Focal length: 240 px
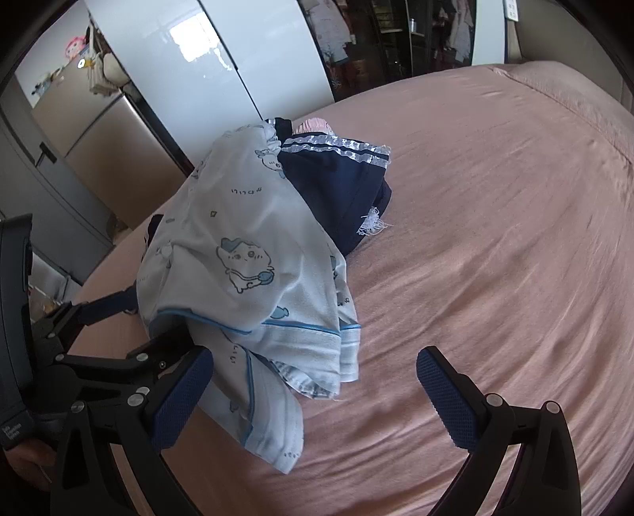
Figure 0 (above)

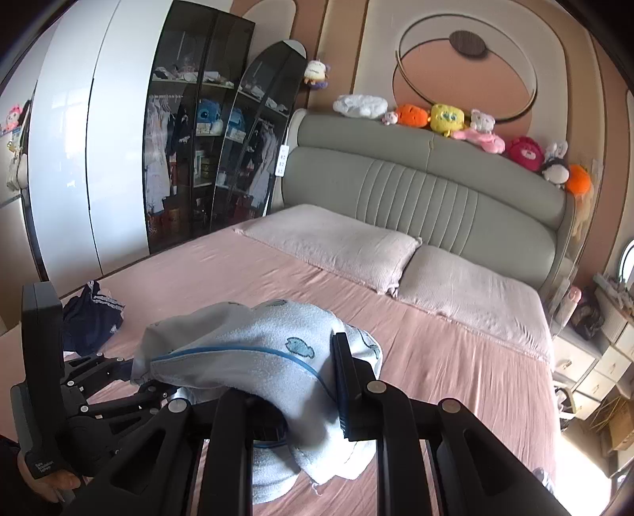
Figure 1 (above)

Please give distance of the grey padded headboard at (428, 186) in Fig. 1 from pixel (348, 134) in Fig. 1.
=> 46.3 cm
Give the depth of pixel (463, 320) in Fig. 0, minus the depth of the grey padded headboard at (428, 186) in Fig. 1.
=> -78.5 cm
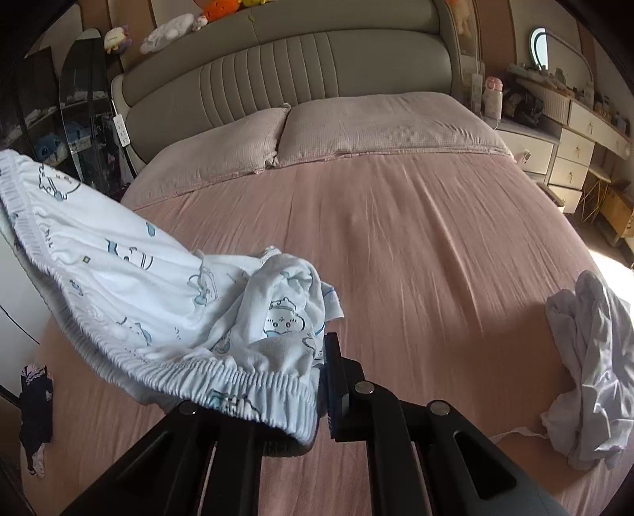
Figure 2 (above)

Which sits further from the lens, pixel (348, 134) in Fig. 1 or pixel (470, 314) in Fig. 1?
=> pixel (348, 134) in Fig. 1
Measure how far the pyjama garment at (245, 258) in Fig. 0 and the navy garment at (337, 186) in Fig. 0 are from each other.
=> 8.8 cm
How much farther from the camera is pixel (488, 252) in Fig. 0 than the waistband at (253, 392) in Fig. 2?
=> 8.3 cm
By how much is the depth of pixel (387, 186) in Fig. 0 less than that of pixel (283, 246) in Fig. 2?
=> 24.0 cm
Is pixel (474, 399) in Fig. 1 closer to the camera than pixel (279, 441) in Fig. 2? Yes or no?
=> no
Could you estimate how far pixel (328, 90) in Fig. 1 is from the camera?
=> 111.4 cm
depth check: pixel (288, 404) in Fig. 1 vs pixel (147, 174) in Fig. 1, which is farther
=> pixel (147, 174) in Fig. 1
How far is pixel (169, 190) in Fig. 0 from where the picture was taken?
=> 100.2 cm
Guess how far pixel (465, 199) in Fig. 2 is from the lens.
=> 42.0 cm
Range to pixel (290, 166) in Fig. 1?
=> 119.7 cm
